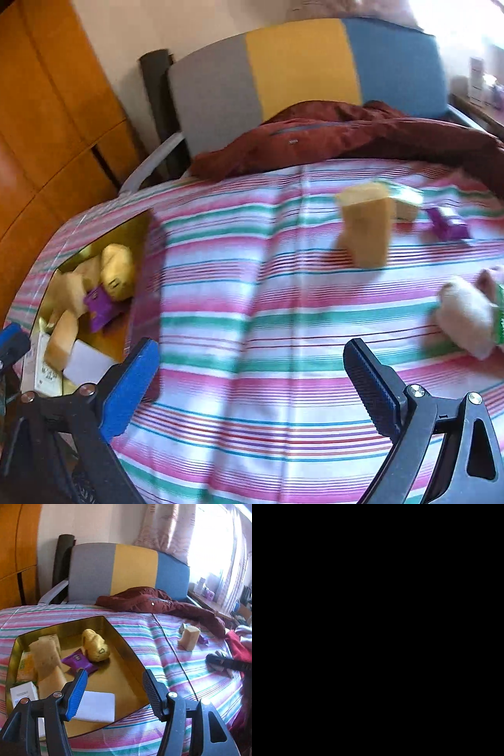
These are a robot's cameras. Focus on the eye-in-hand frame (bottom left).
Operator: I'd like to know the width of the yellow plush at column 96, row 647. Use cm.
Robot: Best guess: 5.2 centimetres.
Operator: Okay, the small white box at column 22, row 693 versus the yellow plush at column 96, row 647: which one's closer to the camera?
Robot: The small white box, by the look of it.
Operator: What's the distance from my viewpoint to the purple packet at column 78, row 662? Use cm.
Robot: About 24.4 centimetres.
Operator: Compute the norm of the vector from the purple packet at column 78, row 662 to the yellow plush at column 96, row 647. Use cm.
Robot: I get 4.9 centimetres.
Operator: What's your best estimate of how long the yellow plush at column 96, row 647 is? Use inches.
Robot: It comes to about 3.2 inches.
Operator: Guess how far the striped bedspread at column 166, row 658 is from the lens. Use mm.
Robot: Looks like 324 millimetres.
